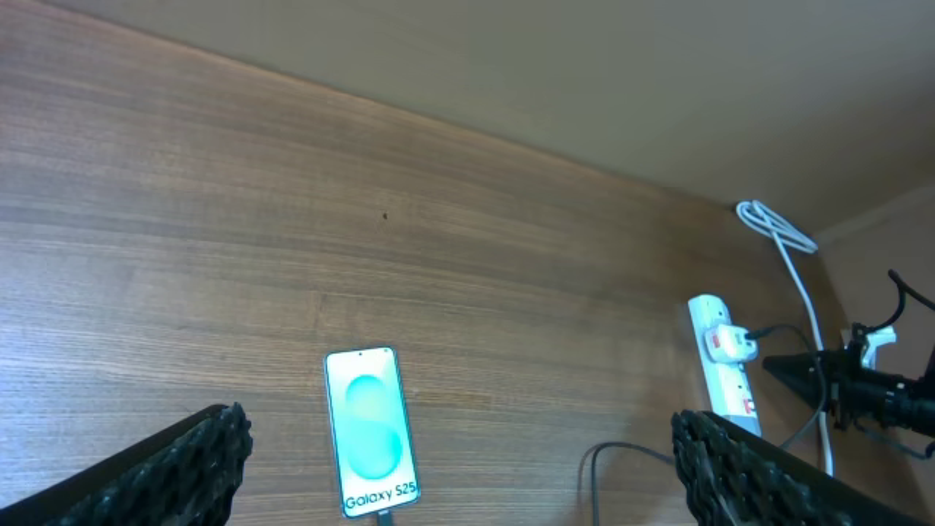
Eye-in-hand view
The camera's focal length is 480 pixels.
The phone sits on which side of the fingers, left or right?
Left.
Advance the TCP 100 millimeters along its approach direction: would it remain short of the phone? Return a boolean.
True
